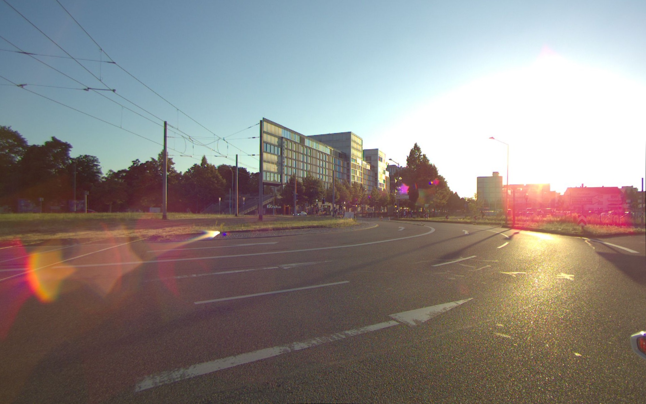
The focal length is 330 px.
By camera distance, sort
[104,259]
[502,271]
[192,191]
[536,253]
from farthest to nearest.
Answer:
[192,191] > [536,253] > [104,259] > [502,271]

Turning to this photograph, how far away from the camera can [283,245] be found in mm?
11275

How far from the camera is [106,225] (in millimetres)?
18092

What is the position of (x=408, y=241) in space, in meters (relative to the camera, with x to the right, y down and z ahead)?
(3.29, 1.41, 13.05)

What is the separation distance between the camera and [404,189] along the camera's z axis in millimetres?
59656

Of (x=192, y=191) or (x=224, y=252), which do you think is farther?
(x=192, y=191)

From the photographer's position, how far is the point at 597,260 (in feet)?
30.5

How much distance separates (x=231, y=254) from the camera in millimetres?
9155

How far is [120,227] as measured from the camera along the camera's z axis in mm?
17009

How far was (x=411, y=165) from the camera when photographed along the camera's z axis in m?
69.5

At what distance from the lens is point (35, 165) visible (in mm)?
65257

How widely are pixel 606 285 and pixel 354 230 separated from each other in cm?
1224

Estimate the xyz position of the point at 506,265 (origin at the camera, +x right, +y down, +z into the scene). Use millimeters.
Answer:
(4555, 1469, 8353)

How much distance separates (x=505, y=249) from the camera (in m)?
11.3

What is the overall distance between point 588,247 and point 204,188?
68.1m

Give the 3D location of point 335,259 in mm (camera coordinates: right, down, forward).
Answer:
(256, 1378, 8632)

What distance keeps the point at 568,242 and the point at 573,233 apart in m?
6.18

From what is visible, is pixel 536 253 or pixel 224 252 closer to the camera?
pixel 224 252

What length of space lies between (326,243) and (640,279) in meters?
8.21

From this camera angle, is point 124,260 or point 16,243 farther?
point 16,243

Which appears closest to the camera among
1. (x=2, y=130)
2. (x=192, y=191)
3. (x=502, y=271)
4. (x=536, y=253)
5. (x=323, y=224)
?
(x=502, y=271)

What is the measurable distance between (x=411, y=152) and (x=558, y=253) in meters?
60.5

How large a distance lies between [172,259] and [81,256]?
247cm
